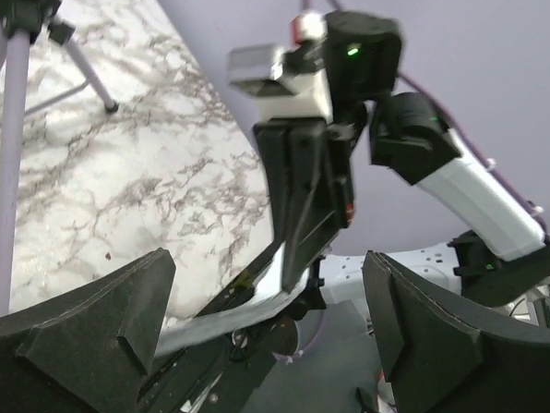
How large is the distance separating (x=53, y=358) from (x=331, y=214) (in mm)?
249

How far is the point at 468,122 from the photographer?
0.662 metres

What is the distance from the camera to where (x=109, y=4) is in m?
0.707

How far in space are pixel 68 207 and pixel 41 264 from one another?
3.32 inches

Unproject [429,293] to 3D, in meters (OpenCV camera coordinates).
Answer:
(0.042, 0.023, 0.096)

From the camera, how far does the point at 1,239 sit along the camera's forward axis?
30.2cm

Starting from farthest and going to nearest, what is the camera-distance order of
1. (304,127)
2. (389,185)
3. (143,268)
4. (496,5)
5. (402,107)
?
1. (389,185)
2. (496,5)
3. (402,107)
4. (304,127)
5. (143,268)

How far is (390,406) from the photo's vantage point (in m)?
0.777

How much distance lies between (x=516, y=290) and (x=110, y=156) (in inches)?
23.20

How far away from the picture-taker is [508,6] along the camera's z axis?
0.577 m

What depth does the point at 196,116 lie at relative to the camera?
0.747 meters

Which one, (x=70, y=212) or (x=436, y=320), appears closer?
(x=436, y=320)

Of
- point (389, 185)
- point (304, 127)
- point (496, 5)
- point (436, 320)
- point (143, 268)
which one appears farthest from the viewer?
point (389, 185)

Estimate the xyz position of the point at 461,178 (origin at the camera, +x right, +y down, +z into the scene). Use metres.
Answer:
(0.189, -0.028, 0.359)

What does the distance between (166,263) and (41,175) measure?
0.414 meters

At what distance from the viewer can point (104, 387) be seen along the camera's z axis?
0.094m

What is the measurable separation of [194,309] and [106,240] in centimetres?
16.0

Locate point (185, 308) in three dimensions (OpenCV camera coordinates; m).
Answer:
(-0.132, 0.149, 0.531)

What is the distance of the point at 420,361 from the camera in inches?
3.55

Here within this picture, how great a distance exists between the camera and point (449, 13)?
61.7 centimetres

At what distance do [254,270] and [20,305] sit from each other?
0.370 meters

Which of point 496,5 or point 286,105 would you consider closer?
point 286,105

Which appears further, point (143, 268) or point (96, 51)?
point (96, 51)
